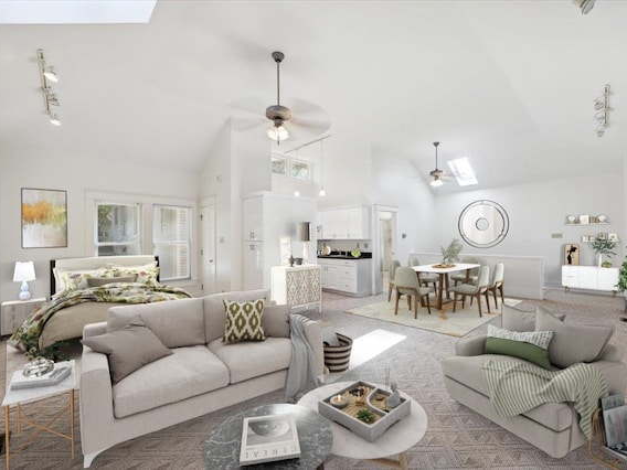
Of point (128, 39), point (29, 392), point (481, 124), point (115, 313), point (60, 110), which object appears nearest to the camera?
point (29, 392)

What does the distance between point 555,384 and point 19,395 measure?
3.27 m

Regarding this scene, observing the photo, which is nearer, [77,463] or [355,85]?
[77,463]

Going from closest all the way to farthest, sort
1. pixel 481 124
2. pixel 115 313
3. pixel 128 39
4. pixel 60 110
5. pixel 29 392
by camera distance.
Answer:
pixel 29 392 → pixel 115 313 → pixel 128 39 → pixel 60 110 → pixel 481 124

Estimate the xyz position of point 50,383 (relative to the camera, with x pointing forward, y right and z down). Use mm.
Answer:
(2153, -1691, 957)

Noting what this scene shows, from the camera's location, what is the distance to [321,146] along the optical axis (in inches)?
303

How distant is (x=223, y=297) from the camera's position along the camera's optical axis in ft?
10.6

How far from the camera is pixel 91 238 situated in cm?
574

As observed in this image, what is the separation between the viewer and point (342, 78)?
15.5 feet

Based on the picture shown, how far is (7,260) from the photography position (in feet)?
16.5

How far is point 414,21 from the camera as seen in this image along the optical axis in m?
3.59

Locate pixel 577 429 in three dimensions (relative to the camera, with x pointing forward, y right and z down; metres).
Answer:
(1.91, 1.63, 1.20)

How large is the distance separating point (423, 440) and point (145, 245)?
5871mm

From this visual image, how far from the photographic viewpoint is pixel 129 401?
212 cm

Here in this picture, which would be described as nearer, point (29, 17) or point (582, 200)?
point (29, 17)

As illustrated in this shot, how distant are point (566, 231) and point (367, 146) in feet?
17.5

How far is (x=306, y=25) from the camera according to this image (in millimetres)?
3644

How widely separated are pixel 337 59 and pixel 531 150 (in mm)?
5346

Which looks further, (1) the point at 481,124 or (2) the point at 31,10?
(1) the point at 481,124

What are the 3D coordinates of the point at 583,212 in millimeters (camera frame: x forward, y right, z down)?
(7380, 6446, -539)

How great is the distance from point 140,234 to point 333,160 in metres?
4.65

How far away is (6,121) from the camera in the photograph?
14.7 feet

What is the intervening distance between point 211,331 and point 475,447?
2328 millimetres
